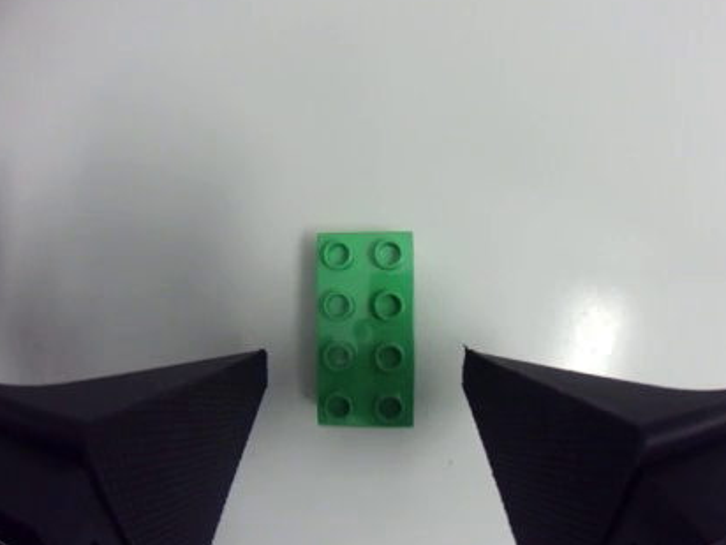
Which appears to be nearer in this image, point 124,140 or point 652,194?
point 652,194

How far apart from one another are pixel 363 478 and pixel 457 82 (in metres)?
0.164

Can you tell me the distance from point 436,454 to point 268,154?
0.135m

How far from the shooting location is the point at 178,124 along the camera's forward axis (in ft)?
0.532

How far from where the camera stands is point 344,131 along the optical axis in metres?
0.154

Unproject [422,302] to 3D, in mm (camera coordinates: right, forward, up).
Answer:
(21, 145, -11)

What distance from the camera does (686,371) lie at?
13.0cm

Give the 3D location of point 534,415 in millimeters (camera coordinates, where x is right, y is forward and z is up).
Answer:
(35, 74, -30)

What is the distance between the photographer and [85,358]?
0.157m

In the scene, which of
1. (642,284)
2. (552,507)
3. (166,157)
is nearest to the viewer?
(552,507)

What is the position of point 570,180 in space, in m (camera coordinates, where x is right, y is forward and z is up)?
(0.083, 0.143, 0.036)

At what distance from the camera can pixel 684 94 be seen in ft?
0.457

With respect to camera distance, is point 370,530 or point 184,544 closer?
point 184,544

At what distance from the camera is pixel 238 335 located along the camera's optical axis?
0.150m

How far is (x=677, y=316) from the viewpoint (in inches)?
5.21

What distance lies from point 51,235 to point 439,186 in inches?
7.70

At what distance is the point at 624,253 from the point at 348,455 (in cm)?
13.6

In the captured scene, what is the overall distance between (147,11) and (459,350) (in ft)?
0.807

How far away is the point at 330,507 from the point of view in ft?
0.459

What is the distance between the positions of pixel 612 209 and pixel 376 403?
0.119m

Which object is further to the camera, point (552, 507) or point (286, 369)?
point (286, 369)

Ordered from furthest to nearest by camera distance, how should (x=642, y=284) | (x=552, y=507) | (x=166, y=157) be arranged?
(x=166, y=157) → (x=642, y=284) → (x=552, y=507)

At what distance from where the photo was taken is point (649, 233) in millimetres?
137
